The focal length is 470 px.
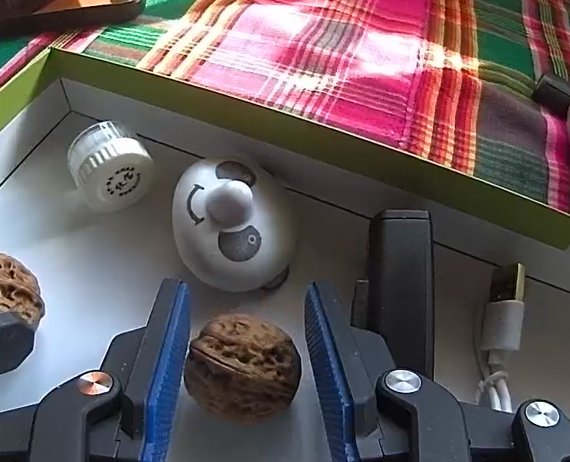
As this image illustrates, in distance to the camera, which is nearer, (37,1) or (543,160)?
(543,160)

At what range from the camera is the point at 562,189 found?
177 millimetres

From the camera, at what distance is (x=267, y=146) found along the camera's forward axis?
0.499ft

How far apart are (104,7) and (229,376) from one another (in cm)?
20.6

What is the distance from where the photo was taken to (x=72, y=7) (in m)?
0.215

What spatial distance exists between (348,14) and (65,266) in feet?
0.637

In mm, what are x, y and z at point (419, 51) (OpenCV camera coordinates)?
(71, -91, 223)

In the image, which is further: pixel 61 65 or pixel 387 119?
pixel 387 119

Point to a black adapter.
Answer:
[401,266]

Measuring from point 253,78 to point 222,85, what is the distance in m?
0.015

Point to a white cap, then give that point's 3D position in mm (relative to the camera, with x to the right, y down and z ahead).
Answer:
[111, 173], at (-55, -18, 142)

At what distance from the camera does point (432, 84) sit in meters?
0.209

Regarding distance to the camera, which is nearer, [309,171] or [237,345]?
[237,345]

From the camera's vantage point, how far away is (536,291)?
14.8 centimetres

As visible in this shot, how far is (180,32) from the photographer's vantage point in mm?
220

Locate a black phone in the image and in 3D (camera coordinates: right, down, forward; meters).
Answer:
(33, 0), at (-0.146, -0.133, 0.221)

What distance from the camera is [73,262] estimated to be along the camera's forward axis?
0.146 metres

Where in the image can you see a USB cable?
(502, 327)

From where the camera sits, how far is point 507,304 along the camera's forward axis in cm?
12.7

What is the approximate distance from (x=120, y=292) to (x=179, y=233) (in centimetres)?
3.0

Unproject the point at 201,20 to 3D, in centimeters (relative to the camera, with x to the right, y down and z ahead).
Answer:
(-4.3, -11.0, 22.6)
